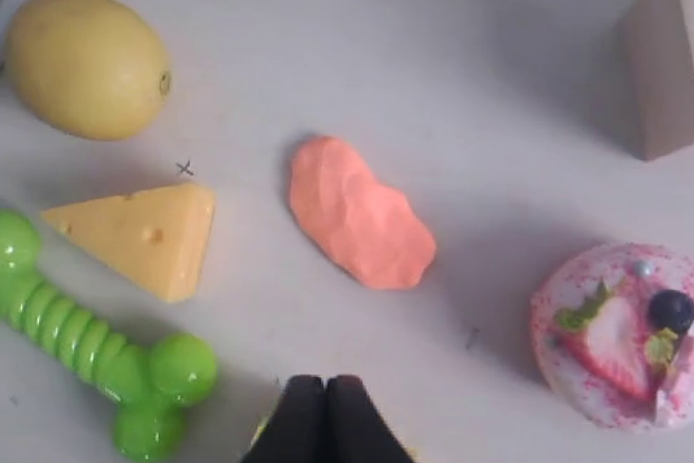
the pink cake toy offset left or right of the gripper	11 centimetres right
the pink cake toy approach depth from the fingertips	9 centimetres
